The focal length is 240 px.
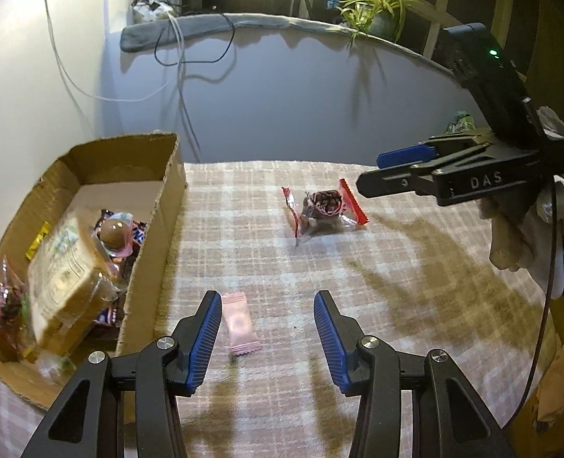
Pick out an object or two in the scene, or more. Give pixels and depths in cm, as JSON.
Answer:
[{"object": "pink sachet", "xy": [239, 323], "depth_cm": 17.0}, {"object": "tan bread pack", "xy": [64, 276], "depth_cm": 11.7}, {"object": "box", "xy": [162, 225], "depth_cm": 17.5}, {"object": "round chocolate", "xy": [115, 230], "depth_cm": 16.7}]

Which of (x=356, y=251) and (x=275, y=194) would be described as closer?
(x=356, y=251)

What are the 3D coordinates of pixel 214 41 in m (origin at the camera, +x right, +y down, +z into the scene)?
(-0.159, -0.471, 0.453)

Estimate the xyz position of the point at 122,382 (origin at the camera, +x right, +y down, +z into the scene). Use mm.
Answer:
(-54, 53, 57)

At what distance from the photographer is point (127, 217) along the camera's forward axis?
180mm

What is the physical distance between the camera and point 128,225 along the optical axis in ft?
0.576

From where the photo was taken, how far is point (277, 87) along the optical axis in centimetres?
58.7

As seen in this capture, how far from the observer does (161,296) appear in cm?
17.7

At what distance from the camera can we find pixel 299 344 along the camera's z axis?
17.0 centimetres

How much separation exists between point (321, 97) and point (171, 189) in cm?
59.7

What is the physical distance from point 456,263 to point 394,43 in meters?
0.657

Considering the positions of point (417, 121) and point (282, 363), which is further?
point (417, 121)

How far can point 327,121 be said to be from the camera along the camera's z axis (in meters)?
0.690

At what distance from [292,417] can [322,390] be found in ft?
0.098

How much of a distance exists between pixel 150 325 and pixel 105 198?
6.97 inches

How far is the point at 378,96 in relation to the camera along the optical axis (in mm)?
640

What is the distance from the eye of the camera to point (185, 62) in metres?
0.475

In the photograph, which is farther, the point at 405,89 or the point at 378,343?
the point at 405,89
